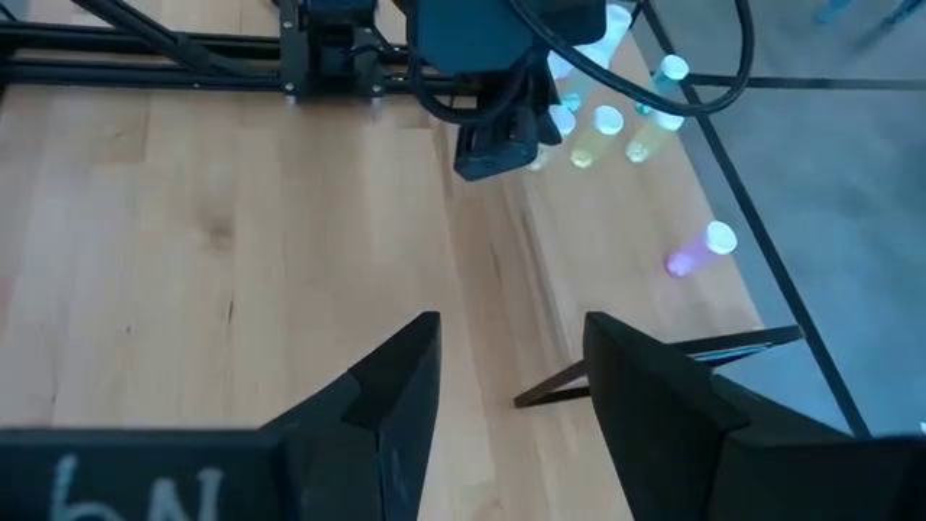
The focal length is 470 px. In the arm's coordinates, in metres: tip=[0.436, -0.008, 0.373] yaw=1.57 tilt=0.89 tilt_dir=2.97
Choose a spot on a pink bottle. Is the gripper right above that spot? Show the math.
Pink bottle: at (715, 243)
Where the gripper would land: (389, 471)
Offset right in the picture ≈ 0.234 m
Offset up in the picture ≈ 0.156 m
Picture right, in the arm's axes = (cos(yaw), sin(yaw)) = (cos(1.57), sin(1.57)) = (0.001, 1.000)
Picture up, in the arm's axes = (-sin(yaw), cos(yaw)) = (-1.000, 0.001)
Move = offset right × picture right + offset up × picture up = 0.234 × (0.001, 1.000) + 0.156 × (-1.000, 0.001) = (-0.156, 0.234) m
Goal = tip + move = (0.436, -0.008) + (-0.156, 0.234) = (0.280, 0.226) m
Length of the move = √((-0.156)² + 0.234²) = 0.281 m
Lined up (within 0.02 m)? 0.281 ≥ 0.02, so no
